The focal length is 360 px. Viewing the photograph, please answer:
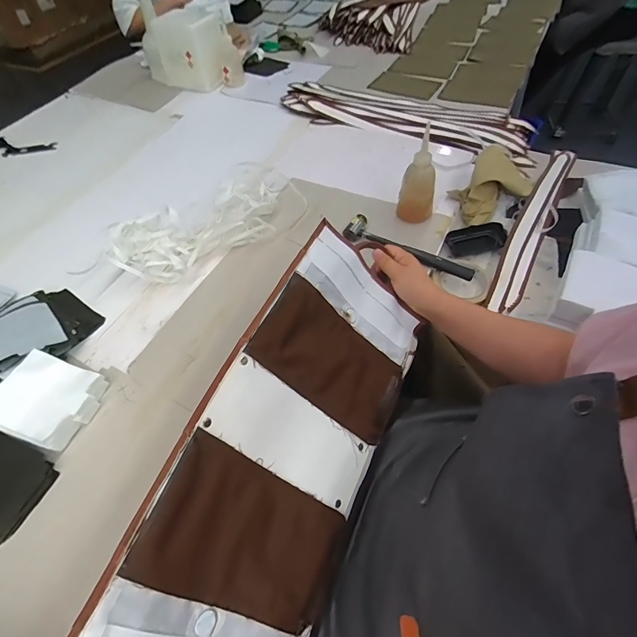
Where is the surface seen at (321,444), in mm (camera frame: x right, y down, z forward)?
(3, 156, 441)

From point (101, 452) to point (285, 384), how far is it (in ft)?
0.957

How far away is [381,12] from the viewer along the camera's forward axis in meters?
1.243

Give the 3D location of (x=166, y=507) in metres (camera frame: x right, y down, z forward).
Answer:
(-0.132, 0.164, 0.309)

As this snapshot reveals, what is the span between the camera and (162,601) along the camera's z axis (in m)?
0.295

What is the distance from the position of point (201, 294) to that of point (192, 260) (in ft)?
0.226

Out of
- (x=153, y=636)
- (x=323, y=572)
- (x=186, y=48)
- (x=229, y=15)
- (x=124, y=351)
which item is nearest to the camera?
(x=153, y=636)

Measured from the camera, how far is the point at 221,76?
3.431 feet

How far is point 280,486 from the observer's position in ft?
1.311

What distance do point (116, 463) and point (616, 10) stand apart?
2255mm

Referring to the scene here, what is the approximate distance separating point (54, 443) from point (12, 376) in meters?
0.117

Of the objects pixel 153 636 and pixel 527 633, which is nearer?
pixel 527 633

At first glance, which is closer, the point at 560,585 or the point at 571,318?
the point at 560,585

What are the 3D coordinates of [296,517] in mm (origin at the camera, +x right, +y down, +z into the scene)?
(-25, 226, 405)

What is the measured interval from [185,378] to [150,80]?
108.5 centimetres

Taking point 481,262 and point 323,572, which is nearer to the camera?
point 323,572

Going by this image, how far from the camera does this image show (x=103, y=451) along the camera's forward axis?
49.4 cm

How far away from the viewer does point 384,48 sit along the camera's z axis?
1.159 m

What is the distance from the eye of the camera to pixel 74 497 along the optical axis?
46.2 centimetres

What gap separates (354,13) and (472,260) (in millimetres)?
1137

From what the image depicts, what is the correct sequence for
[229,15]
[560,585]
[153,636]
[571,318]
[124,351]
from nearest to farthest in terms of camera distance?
[560,585], [153,636], [571,318], [124,351], [229,15]

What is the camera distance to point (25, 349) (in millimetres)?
528

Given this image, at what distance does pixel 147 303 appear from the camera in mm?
634
